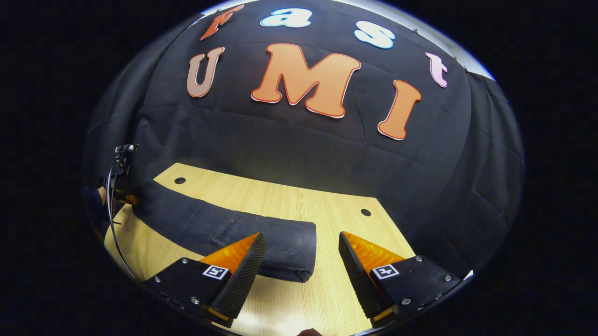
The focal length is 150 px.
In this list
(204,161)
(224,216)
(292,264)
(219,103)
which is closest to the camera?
(292,264)

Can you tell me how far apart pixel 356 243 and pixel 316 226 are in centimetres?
36.5

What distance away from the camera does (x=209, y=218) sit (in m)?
0.37

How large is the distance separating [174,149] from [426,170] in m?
1.45

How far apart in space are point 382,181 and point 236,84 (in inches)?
33.85

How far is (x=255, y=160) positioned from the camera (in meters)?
0.64

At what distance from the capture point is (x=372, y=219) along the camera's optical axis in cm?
59.2

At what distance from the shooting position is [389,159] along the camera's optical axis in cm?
63.3

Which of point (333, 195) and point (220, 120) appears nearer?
point (220, 120)

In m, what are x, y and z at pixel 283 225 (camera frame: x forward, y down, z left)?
(0.427, 0.185, 0.051)

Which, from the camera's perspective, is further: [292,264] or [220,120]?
[220,120]

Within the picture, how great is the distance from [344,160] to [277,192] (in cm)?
33.4

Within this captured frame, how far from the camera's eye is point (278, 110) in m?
0.52

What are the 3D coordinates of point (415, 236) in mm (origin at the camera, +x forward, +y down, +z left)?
(734, 525, -823)

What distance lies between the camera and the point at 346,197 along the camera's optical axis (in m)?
0.73

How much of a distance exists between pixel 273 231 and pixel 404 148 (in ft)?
2.30

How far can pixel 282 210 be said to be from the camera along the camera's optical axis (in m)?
0.54

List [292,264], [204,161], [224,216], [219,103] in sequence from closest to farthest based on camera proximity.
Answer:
1. [292,264]
2. [224,216]
3. [219,103]
4. [204,161]

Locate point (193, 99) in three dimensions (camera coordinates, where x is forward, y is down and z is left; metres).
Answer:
(0.475, -0.377, 0.488)

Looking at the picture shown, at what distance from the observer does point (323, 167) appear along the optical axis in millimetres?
658

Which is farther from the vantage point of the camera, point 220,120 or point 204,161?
point 204,161

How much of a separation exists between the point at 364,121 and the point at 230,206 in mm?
634

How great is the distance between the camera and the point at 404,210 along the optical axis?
2.454ft
